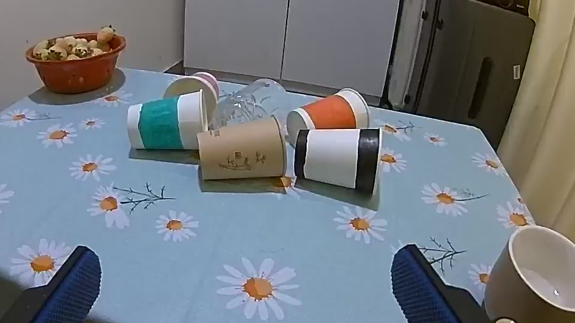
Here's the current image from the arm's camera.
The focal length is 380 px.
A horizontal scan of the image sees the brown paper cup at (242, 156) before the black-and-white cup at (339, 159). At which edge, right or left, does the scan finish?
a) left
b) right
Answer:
b
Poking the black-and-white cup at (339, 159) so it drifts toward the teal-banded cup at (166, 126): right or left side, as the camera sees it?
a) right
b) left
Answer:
a
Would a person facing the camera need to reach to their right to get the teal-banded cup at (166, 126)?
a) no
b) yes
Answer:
b
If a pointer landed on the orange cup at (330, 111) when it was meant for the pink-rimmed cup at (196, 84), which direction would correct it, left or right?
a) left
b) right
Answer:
a
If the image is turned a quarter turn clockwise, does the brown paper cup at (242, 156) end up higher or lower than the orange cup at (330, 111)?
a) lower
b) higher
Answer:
b
